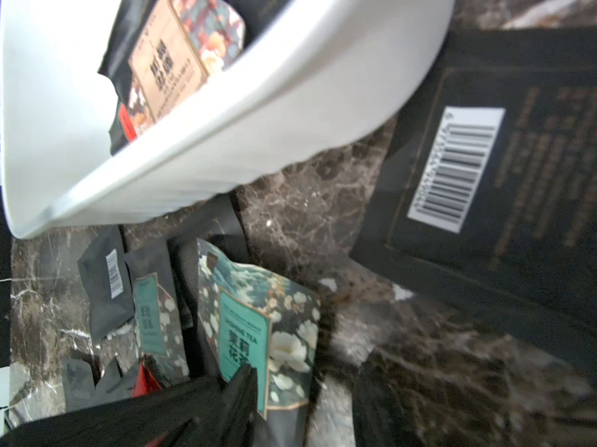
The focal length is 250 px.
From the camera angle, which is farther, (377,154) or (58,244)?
(58,244)

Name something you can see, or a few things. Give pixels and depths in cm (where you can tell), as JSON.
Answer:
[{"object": "large black barcode sachet", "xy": [528, 174], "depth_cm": 6.9}, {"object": "box wall", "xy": [256, 116]}, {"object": "jasmine sachet", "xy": [250, 333], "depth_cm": 11.0}]

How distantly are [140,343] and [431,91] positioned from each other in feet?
0.732

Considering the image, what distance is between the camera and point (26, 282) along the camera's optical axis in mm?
370

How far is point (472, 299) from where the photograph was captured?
0.244ft

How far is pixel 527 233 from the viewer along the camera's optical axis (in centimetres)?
6.8

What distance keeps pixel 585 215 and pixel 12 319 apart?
0.660 m

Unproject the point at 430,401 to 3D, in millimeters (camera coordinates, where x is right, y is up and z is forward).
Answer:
(44, -56, 82)

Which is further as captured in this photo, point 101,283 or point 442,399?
point 101,283

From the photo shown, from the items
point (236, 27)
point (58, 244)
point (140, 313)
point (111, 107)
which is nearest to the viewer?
point (236, 27)

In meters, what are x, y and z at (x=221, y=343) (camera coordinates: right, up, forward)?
(-0.038, -0.056, 0.125)

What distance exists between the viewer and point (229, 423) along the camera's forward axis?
0.206 feet

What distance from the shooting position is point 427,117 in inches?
3.31

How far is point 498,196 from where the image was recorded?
0.238 ft

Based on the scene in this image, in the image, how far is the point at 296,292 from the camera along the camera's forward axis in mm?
102

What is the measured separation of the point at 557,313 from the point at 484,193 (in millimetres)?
34

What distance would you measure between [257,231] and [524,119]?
105 mm

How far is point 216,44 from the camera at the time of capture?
9.2cm
